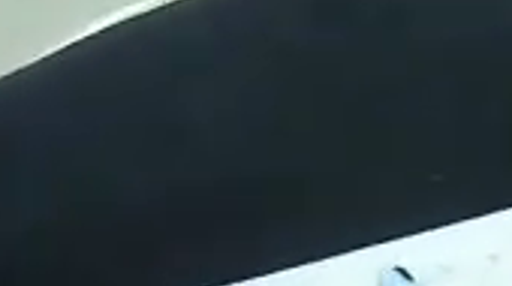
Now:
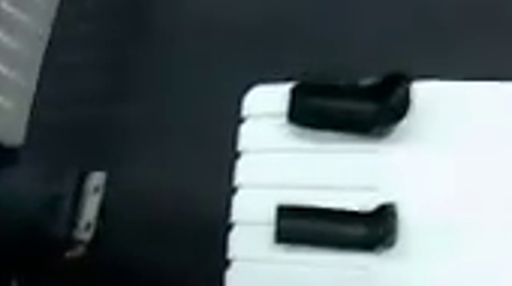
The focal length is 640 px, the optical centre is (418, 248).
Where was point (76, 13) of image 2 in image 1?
out of view
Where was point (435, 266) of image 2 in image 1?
out of view
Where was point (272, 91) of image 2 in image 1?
out of view
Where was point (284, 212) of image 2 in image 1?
out of view
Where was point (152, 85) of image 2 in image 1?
out of view
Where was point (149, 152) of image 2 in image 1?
out of view
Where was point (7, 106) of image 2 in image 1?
out of view
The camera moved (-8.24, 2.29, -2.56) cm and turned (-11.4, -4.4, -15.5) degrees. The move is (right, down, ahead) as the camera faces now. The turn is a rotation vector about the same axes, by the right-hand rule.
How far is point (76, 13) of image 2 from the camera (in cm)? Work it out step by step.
In image 1: out of view, so can't triangulate
Estimated depth ≈ 38.4 cm
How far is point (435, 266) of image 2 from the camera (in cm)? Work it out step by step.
In image 1: out of view, so can't triangulate
Estimated depth ≈ 30.5 cm
